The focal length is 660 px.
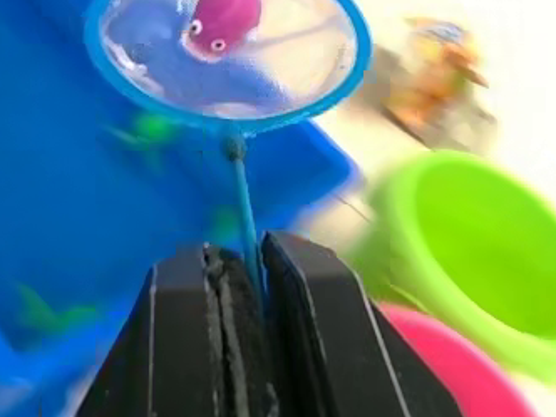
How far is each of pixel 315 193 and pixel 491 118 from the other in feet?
1.016

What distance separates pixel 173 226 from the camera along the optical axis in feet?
1.053

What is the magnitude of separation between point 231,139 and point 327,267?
97mm

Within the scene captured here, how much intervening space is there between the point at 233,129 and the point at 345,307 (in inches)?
3.96

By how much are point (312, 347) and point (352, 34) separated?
0.133m

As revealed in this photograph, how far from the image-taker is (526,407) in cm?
24.7

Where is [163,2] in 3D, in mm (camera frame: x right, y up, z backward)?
(-32, 57, -180)

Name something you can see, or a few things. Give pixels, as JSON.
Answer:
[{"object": "net", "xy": [228, 37]}]

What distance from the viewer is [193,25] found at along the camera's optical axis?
0.585 ft

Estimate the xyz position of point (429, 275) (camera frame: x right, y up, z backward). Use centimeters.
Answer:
(6.4, -2.9, -28.8)

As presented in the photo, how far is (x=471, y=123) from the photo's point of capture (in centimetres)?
52.8

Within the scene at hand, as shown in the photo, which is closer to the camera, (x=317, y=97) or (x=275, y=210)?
(x=317, y=97)

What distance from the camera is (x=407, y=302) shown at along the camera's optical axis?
0.970ft

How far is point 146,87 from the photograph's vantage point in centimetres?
16.6

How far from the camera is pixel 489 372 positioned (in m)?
0.250

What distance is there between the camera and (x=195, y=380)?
0.200 feet
